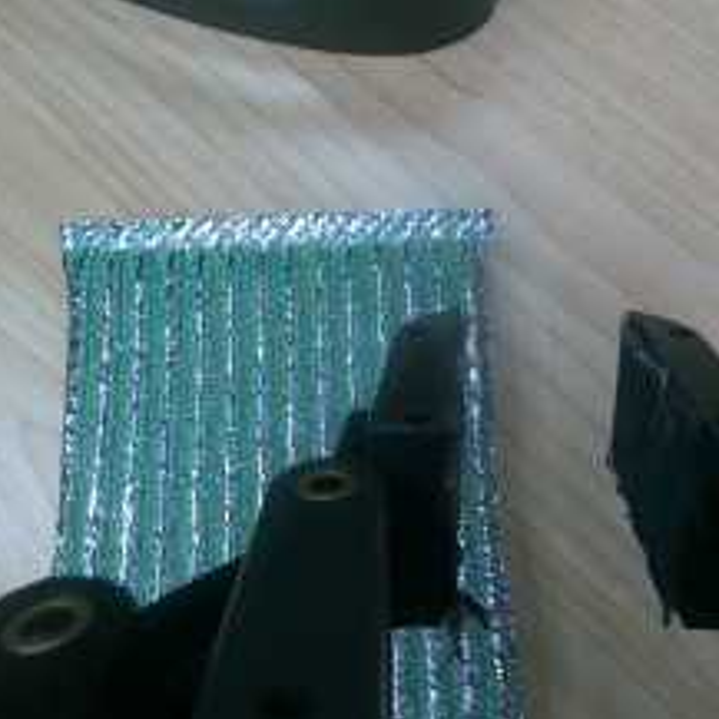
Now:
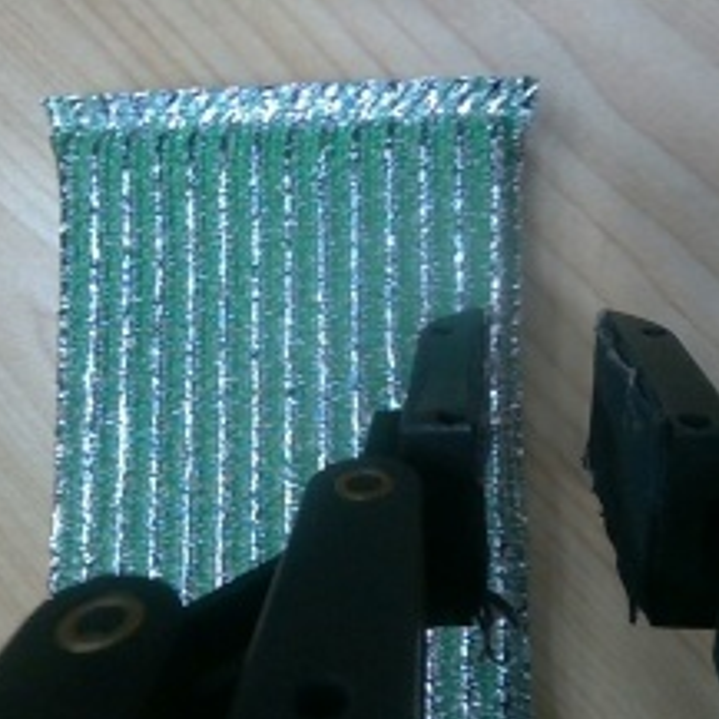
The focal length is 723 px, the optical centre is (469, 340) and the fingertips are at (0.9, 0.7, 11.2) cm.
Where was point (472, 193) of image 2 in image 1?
[450, 299]
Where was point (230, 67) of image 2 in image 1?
[223, 205]
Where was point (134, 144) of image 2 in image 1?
[146, 261]
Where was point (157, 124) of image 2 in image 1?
[167, 245]
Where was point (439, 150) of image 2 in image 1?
[420, 265]
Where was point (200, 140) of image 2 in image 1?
[208, 258]
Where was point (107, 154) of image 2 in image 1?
[121, 270]
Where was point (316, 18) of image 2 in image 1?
[300, 167]
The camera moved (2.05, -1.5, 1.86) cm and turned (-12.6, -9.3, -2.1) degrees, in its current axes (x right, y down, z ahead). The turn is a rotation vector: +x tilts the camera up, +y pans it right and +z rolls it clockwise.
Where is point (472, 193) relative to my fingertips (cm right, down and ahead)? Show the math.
Same point in image 1: (450, 299)
Lens distortion: small
Without the rotation = (450, 299) rotated by (12.6, 9.3, 2.1) degrees = (575, 135)
Shift in x = 575 - 472 = 103 px
Pixels from centre = 575 - 469 = 106 px
Depth = (focal length · move right - pixels from centre · move ahead) / shift = (723 · 2.05 - 106 · 1.86) / 103 = (1482.15 - 197.16) / 103 = 1284.99 / 103 = 12.5 cm
Right of the camera = (x - centre x) · depth / focal length = (472 - 469) · 12.5 / 723 = 0.1 cm
Down from the camera = (y - centre y) · depth / focal length = (193 - 340) · 12.5 / 723 = -2.5 cm
From the fingertips = (right, down, depth) - fingertips = (0.1, -2.5, 12.5) - (0.9, 0.7, 11.2) = (-0.8, -3.2, 1.3) cm
Between the fingers? no
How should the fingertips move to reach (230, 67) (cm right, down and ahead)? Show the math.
Same point in image 1: (223, 205)
Lens distortion: small
Without the rotation = (223, 205) rotated by (12.6, 9.3, 2.1) degrees = (345, 33)
Shift in x = 345 - 230 = 115 px
Pixels from centre = 345 - 469 = -124 px
Depth = (focal length · move right - pixels from centre · move ahead) / shift = (723 · 2.05 - (-124) · 1.86) / 115 = (1482.15 - (-230.64)) / 115 = 1712.79 / 115 = 14.9 cm
Right of the camera = (x - centre x) · depth / focal length = (230 - 469) · 14.9 / 723 = -4.9 cm
Down from the camera = (y - centre y) · depth / focal length = (67 - 340) · 14.9 / 723 = -5.6 cm
From the fingertips = (right, down, depth) - fingertips = (-4.9, -5.6, 14.9) - (0.9, 0.7, 11.2) = (-5.8, -6.3, 3.7) cm
Between the fingers? no
